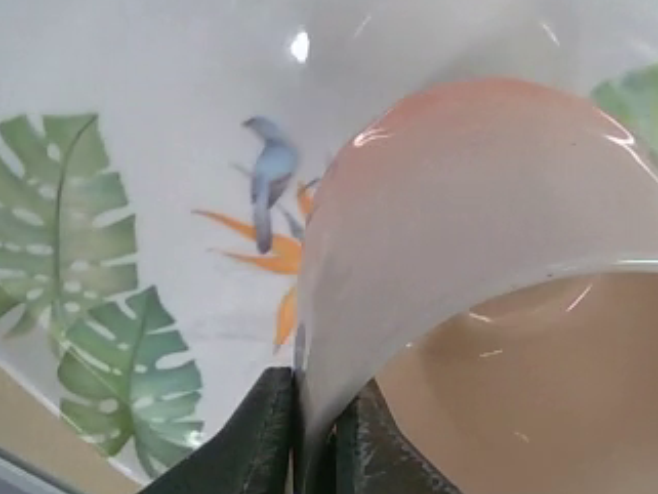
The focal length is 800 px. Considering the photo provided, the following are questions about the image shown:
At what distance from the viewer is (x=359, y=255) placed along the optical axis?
0.13m

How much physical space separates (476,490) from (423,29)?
0.401 feet

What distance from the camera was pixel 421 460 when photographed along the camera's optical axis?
9.8cm

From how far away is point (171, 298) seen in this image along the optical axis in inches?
10.49

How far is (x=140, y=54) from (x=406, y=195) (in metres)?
0.12

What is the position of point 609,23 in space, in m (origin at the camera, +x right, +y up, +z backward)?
(0.077, 0.061, -0.215)

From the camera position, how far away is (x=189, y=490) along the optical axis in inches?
3.48

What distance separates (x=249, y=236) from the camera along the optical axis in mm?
253

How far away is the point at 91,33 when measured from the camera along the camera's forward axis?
0.23 m

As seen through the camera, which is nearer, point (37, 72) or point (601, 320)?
point (601, 320)

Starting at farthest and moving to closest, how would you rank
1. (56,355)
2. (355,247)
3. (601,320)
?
(56,355) → (601,320) → (355,247)

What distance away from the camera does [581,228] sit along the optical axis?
0.359ft

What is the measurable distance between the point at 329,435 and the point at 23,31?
0.16 metres

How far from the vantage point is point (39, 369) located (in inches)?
10.81

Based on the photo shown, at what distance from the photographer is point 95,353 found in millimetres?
280

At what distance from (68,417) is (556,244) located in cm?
21.6

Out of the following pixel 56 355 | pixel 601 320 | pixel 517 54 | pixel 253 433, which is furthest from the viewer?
pixel 56 355

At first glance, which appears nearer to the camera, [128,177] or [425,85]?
[425,85]

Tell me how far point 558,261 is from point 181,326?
190 mm

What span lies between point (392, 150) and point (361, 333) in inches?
2.20

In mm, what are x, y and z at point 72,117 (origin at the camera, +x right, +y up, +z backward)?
(-75, 38, -238)

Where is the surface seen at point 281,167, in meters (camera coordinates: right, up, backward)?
(-0.014, 0.024, -0.241)

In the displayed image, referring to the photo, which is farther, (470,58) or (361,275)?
(470,58)
